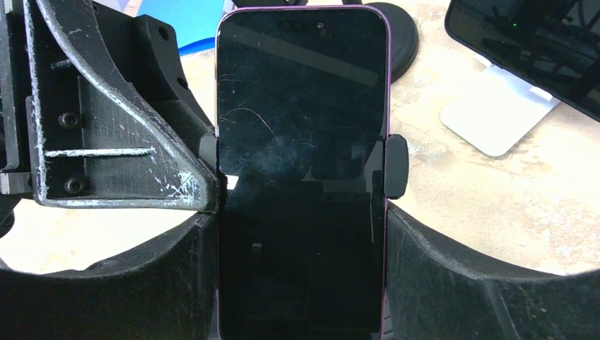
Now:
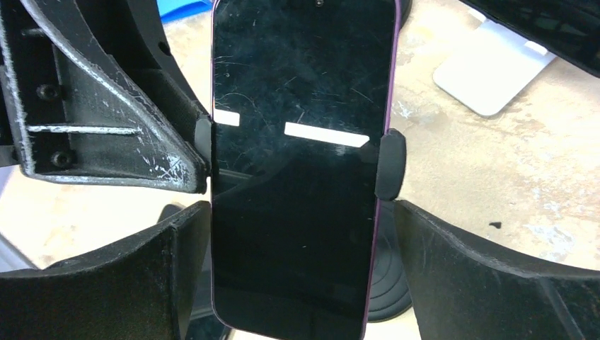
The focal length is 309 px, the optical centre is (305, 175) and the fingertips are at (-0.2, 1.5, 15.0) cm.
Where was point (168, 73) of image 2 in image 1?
[185, 103]
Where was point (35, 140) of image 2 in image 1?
[51, 165]
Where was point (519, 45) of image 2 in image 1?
[524, 90]
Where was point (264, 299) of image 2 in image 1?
out of view
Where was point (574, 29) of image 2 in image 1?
[571, 71]
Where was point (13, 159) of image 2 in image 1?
[29, 186]
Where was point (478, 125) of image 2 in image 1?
[485, 164]
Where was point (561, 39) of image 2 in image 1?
[559, 81]
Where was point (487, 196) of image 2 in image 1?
[496, 237]
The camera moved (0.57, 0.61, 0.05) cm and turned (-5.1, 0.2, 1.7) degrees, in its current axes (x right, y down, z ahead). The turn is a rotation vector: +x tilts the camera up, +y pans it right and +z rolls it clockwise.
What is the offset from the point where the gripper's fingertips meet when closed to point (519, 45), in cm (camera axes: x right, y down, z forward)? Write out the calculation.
Same point in image 1: (524, 90)
Lens distortion: small
Without the rotation = (524, 90) rotated by (5.1, -0.2, -1.7) degrees = (526, 53)
Shift in y = 53 - 45 = 8 px, too small to triangulate
Depth by eye ≈ 25.9 cm
Right of the camera ≈ 18.2 cm
Down from the camera ≈ -11.0 cm
From the fingertips = (right, down, depth) - fingertips = (18.2, -11.0, 25.9) - (-0.2, 1.5, 15.0) = (18.4, -12.5, 10.9) cm
Between the fingers? no
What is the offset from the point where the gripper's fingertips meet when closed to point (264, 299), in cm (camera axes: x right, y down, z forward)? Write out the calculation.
Same point in image 1: out of view, so can't triangulate
Depth by eye ≈ 13.4 cm
Right of the camera = (x - centre x) · depth / focal length = (264 - 305) · 13.4 / 309 = -1.8 cm
Down from the camera = (y - centre y) · depth / focal length = (299 - 175) · 13.4 / 309 = 5.4 cm
From the fingertips = (right, down, depth) - fingertips = (-1.8, 5.4, 13.4) - (-0.2, 1.5, 15.0) = (-1.6, 3.9, -1.6) cm
Between the fingers? maybe
